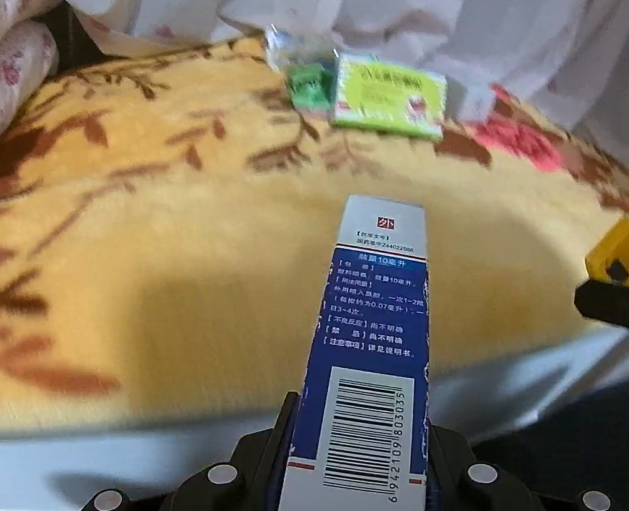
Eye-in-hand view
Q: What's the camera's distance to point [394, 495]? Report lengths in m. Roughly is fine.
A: It's about 0.06 metres away.
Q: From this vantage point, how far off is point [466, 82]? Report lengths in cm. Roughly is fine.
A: Maybe 50 centimetres.
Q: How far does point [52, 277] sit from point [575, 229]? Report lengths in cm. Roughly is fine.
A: My estimate is 45 centimetres.
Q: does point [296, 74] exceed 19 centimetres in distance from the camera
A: Yes
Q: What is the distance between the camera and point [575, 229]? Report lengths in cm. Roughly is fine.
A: Maybe 33 centimetres.
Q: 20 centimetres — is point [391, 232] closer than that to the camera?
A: Yes
